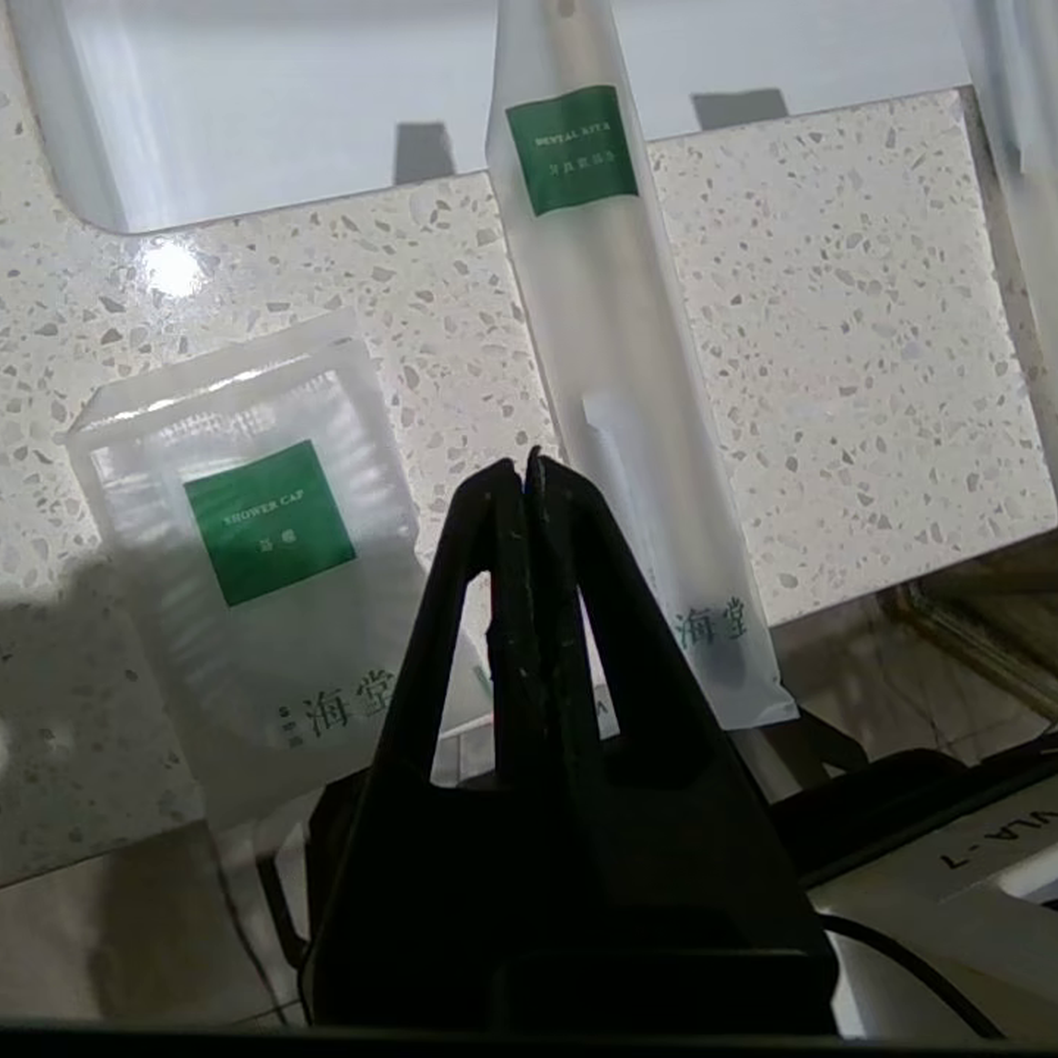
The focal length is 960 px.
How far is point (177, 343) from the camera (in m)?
0.211
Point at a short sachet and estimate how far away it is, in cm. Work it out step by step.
Position in the image: (253, 531)
Edge pixels: (135, 619), (415, 512)
Size in the image = √((415 − 135)² + (619 − 512)²) = 300 px
Physical size ≈ 6.3 cm
Distance = focal length × physical size / size in the image = 960 × 6.3 / 300 = 20.2 cm
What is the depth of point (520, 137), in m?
0.228
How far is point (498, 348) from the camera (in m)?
0.229
